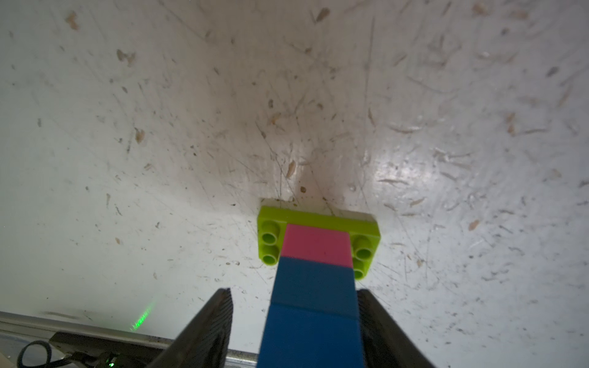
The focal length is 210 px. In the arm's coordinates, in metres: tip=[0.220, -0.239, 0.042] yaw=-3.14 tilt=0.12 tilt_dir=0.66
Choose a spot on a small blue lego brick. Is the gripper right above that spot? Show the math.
Small blue lego brick: pixel (309, 339)
Spot straight below the gripper: (299, 242)
Error right in the picture ≈ 0.008 m
Error up in the picture ≈ 0.018 m (as if seen from straight overhead; perspective puts the point's pixel below the landing spot)
Picture right, in the arm's axes = (cos(yaw), sin(yaw)) = (cos(-3.14), sin(-3.14)) = (-1.000, -0.002)
Picture up, in the arm's axes = (-sin(yaw), cos(yaw)) = (0.002, -1.000)
Move = error right × picture right + error up × picture up = 0.008 × (-1.000, -0.002) + 0.018 × (0.002, -1.000) = (-0.008, -0.018) m
Target = tip + move = (0.220, -0.239) + (-0.008, -0.018) = (0.212, -0.257) m
Distance to move = √((-0.008)² + (-0.018)²) = 0.01970 m
Lined up (within 0.02 m)? 0.01970 < 0.02, so yes
